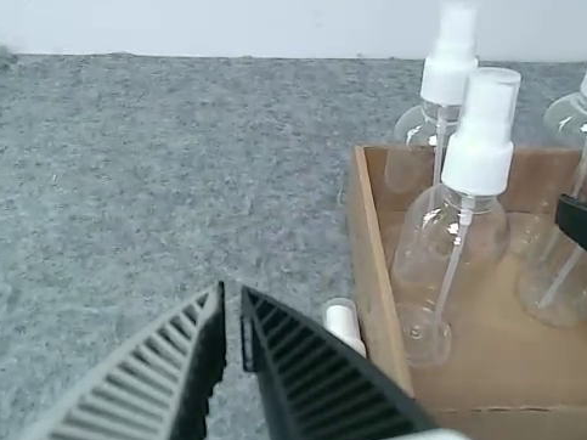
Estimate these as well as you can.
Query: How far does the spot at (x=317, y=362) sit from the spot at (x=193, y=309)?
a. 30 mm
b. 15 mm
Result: a. 30 mm
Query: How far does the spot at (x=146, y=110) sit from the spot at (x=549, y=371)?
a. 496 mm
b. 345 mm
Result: b. 345 mm
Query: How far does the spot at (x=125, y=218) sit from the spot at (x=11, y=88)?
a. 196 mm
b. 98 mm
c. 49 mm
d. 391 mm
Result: a. 196 mm
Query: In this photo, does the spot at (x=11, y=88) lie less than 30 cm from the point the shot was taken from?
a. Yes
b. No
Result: b. No
